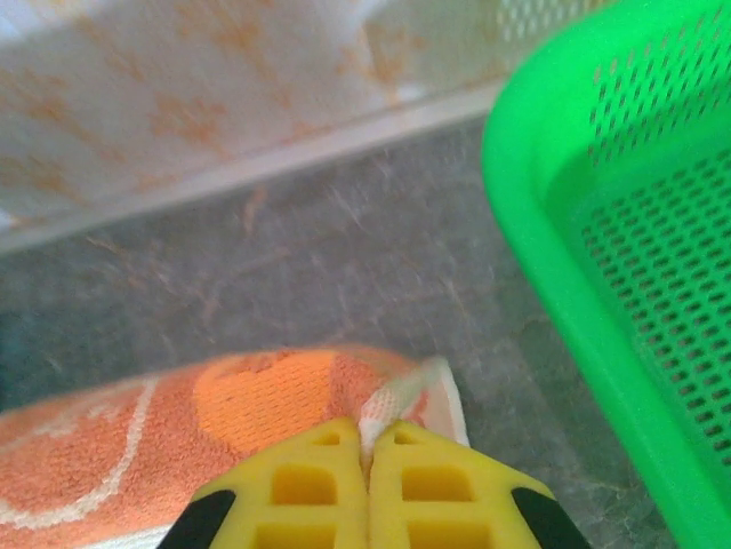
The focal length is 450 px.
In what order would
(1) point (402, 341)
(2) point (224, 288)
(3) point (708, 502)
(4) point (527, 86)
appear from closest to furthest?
(3) point (708, 502) < (4) point (527, 86) < (1) point (402, 341) < (2) point (224, 288)

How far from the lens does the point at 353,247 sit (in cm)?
29.1

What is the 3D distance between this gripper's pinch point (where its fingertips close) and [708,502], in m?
0.109

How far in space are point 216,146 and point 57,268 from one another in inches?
6.56

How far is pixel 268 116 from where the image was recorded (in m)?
0.321

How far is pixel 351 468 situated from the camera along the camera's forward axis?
70 millimetres

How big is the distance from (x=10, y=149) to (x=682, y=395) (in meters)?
0.447

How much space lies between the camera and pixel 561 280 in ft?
0.510

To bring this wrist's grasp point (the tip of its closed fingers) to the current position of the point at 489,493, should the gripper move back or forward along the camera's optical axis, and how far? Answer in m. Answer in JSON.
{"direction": "back", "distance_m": 0.031}

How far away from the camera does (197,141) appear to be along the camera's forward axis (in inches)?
13.21

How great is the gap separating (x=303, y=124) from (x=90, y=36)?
13.8 cm

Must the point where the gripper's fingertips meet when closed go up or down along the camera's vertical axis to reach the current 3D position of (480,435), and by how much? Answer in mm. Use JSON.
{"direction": "down", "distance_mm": 53}

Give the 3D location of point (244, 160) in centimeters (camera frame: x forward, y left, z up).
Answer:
(33.5, 9.4, 8.3)

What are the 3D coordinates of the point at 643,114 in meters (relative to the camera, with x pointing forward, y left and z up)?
(0.221, -0.137, 0.078)

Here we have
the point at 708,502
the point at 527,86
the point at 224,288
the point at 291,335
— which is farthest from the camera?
the point at 224,288

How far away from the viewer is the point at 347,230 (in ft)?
0.970

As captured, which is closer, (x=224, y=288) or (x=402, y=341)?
(x=402, y=341)

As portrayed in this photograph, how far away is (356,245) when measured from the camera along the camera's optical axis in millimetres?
290

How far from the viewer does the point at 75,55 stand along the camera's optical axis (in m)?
0.255

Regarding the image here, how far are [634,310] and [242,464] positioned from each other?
22.1 centimetres

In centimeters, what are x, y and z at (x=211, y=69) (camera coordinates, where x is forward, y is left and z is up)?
(27.6, 9.9, 12.5)

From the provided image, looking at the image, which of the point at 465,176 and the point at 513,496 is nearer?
the point at 513,496

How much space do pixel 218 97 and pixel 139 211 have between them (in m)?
0.126

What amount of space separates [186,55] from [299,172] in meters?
0.100

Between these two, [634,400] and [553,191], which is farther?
[553,191]

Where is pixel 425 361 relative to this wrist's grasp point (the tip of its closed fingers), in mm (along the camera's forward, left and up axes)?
(163, -31, -17)

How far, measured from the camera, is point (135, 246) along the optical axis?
345 mm
